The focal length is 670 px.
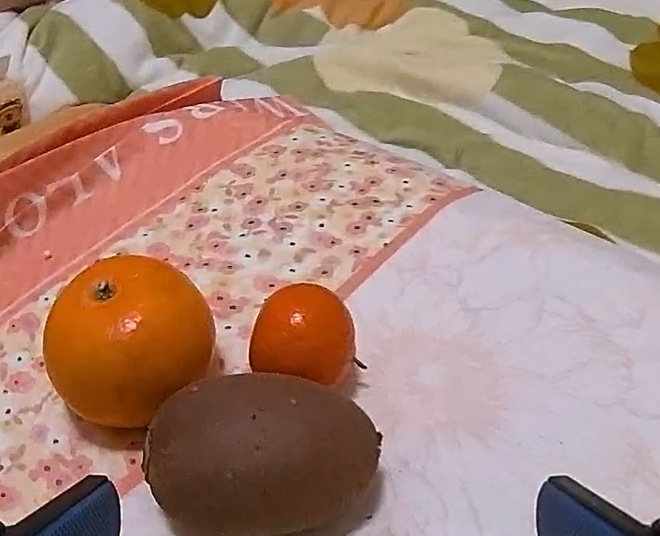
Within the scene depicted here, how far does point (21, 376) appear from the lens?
0.786 ft

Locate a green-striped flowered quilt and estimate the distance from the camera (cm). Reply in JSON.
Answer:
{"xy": [540, 66], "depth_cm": 78.1}

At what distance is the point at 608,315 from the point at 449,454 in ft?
0.287

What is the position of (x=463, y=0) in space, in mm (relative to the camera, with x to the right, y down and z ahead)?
(192, -391, 918)

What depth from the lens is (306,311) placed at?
0.208 m

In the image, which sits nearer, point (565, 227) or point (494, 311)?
point (494, 311)

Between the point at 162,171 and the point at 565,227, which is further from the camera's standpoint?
the point at 162,171

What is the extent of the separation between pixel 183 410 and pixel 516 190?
0.515 m

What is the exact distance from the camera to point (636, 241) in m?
0.548

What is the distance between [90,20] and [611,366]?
0.876m

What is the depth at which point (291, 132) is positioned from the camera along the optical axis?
1.180 feet

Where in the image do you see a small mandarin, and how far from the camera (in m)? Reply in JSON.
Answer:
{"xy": [302, 333], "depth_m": 0.204}

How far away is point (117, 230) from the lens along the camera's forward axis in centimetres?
30.5

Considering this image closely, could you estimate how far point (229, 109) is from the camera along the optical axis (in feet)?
1.233

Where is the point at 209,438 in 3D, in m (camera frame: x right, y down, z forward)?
(-0.032, 0.044, 0.172)

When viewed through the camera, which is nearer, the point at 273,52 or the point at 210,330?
the point at 210,330

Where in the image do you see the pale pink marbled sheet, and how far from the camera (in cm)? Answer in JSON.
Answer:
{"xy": [586, 383], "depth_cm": 21.6}

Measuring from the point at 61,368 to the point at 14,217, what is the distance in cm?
12.7

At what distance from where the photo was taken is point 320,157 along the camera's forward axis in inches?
13.24

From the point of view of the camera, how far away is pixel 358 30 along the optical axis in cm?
88.7
